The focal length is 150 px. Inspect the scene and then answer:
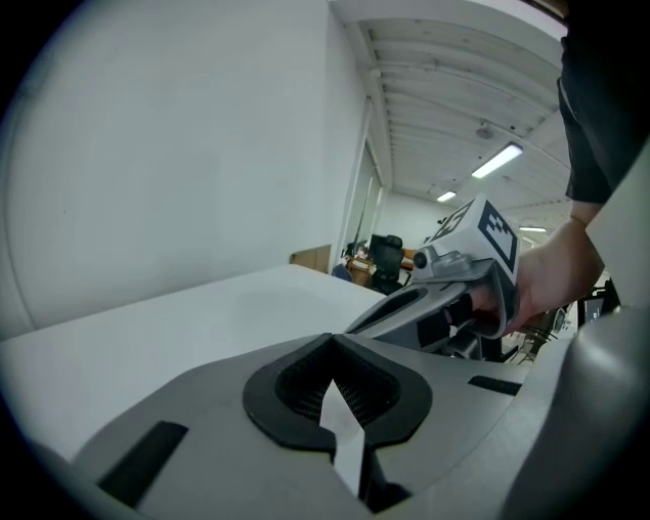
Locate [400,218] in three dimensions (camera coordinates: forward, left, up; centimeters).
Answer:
(424.2, -224.6, 123.8)

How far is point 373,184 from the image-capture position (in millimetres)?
3410

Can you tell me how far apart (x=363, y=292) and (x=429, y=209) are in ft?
16.081

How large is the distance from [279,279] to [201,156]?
46.1 centimetres

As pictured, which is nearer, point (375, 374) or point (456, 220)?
point (375, 374)

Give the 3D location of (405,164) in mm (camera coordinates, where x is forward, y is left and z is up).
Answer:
(3084, -1910, 2283)

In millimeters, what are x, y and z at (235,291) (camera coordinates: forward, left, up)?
(383, 241, -84)

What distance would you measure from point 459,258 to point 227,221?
24.57 inches

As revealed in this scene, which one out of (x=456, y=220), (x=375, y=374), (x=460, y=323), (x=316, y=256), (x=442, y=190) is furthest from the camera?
(x=442, y=190)

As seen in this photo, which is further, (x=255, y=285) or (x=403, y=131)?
(x=403, y=131)

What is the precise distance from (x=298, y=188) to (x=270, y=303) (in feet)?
2.188

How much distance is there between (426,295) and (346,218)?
158.5 centimetres

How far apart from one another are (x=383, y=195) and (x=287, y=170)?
14.148ft

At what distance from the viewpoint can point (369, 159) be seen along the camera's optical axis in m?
2.640

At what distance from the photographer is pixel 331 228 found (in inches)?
55.22

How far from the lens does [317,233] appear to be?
1.182 metres

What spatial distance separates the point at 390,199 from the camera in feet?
14.154

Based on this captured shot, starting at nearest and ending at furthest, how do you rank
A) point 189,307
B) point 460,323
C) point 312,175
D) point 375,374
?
point 375,374 → point 460,323 → point 189,307 → point 312,175

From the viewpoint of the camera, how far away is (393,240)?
98.46 inches

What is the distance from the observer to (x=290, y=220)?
0.834 m

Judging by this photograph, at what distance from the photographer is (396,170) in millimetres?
3588

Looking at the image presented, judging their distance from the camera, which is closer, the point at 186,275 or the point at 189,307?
the point at 189,307

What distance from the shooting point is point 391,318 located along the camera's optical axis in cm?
10.6
